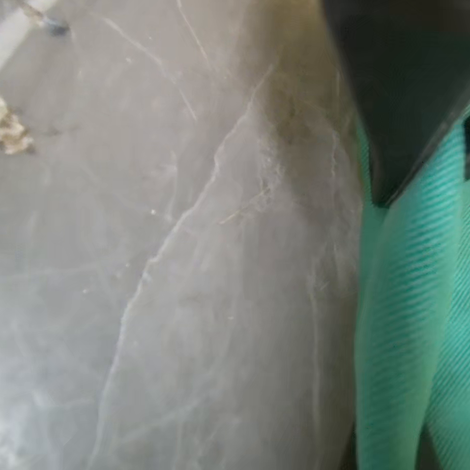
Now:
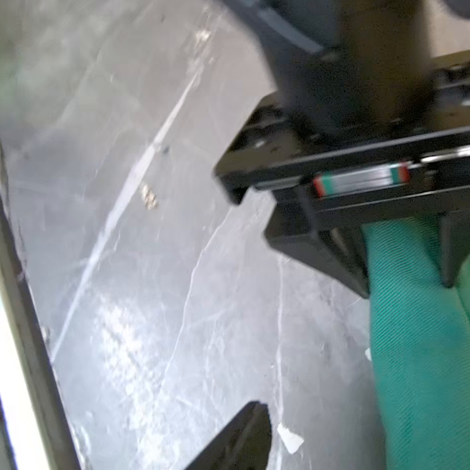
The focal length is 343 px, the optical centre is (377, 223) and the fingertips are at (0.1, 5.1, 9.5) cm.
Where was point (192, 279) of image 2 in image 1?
[122, 332]
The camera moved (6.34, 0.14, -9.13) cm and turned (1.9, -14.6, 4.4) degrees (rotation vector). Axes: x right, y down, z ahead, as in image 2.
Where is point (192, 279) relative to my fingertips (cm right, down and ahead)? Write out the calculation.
In image 1: (122, 332)
Lens distortion: small
Corrected for the turn = (122, 332) rotated by (-1.9, 14.6, -4.4) degrees = (244, 343)
Shift in y = 343 − 279 = 64 px
Pixels from centre = 343 − 223 = 120 px
Depth = (focal length × move down − pixels from centre × move ahead) ÷ shift = (343 × 0.14 − 120 × (-9.13)) ÷ 64 = (48.02 − (-1095.6)) ÷ 64 = 1143.62 ÷ 64 = 17.9 cm
Right of the camera ≈ -9.7 cm
Down from the camera ≈ 2.8 cm
From the fingertips = (right, down, depth) − fingertips = (-9.7, 2.8, 17.9) − (0.1, 5.1, 9.5) = (-9.8, -2.3, 8.4) cm
Between the fingers? no
